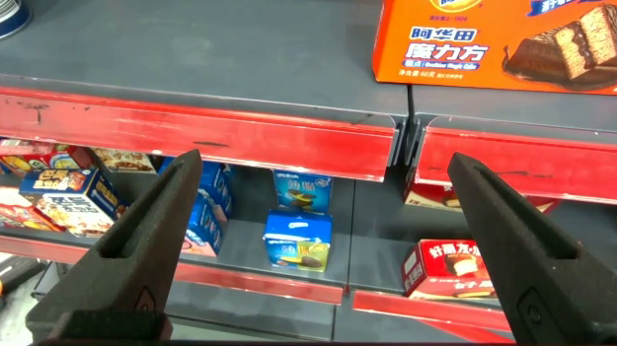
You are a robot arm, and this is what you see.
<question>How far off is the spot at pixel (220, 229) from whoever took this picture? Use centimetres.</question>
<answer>About 59.4 cm.</answer>
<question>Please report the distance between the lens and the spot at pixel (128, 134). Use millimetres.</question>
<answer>243 mm or so.</answer>
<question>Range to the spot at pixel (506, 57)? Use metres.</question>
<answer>Depth: 0.213 m.</answer>
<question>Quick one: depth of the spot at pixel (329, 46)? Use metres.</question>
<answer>Roughly 0.261 m.</answer>
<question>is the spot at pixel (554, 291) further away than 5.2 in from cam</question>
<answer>nope</answer>
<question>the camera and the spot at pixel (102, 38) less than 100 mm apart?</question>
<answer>nope</answer>
